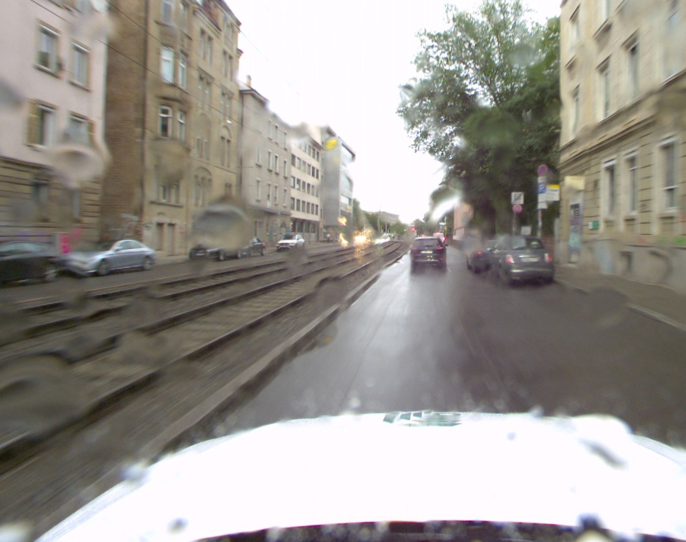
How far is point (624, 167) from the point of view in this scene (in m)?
13.6

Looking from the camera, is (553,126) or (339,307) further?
(553,126)

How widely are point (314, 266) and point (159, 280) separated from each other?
7746 mm

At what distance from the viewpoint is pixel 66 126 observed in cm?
2326

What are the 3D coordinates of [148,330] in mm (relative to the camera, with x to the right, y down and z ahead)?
(-2931, 874, 7968)

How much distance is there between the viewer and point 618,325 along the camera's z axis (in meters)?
7.16

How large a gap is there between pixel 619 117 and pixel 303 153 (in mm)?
61687

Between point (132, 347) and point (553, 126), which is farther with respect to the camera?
point (553, 126)

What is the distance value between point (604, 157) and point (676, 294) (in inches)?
295

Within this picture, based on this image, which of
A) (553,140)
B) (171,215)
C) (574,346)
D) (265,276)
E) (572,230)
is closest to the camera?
(574,346)

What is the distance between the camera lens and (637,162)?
12544 mm

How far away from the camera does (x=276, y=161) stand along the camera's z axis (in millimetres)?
53918

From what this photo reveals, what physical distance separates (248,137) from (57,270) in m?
29.9

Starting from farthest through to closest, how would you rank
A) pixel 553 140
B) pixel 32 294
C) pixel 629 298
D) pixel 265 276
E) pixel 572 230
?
pixel 553 140 > pixel 572 230 > pixel 265 276 > pixel 32 294 > pixel 629 298

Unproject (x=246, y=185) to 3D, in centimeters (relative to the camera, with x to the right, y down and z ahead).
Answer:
(-867, -796, 4547)

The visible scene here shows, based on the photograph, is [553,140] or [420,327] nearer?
[420,327]

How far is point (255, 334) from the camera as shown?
773 cm

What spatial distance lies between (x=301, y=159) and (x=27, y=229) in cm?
5185

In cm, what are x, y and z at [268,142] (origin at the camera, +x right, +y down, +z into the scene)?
(-752, -1349, 5071)

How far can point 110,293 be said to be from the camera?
1210 centimetres

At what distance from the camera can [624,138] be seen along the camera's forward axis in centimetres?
1339

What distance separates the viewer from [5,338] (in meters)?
7.46

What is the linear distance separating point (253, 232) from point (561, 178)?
33333mm
